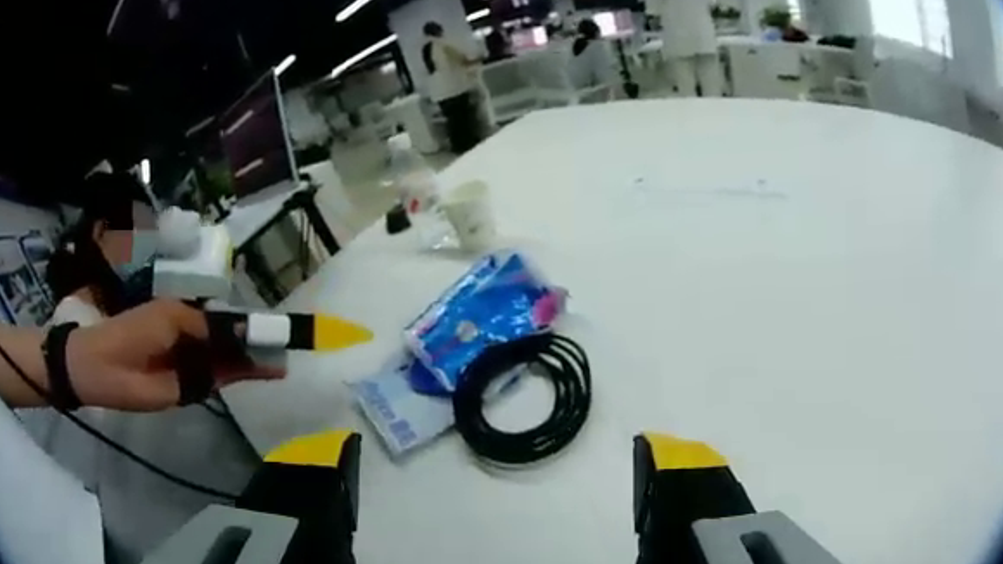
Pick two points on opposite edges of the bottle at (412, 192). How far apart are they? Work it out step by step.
Actual size ≈ 6.0 cm
Edge pixels: (397, 197), (437, 185)
Size in pixels = √((437 - 397)² + (197 - 185)²) = 42 px
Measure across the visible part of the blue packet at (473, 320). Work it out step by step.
Actual size ≈ 13.8 cm
Edge pixels: (417, 359), (540, 276)
Size in pixels = √((540 - 417)² + (359 - 276)²) = 148 px
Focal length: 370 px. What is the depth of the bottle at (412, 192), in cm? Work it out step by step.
Distance = focal length × actual size / size in pixels = 370 × 6.0 / 42 = 52.9 cm
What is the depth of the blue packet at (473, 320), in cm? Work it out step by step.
Distance = focal length × actual size / size in pixels = 370 × 13.8 / 148 = 34.5 cm
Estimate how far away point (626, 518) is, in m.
0.178
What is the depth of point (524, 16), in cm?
304.5
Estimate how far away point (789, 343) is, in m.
0.225
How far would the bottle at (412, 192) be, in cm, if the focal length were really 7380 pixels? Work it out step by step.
Distance = focal length × actual size / size in pixels = 7380 × 6.0 / 42 = 1054.3 cm
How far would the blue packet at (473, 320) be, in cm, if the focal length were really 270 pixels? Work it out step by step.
Distance = focal length × actual size / size in pixels = 270 × 13.8 / 148 = 25.2 cm
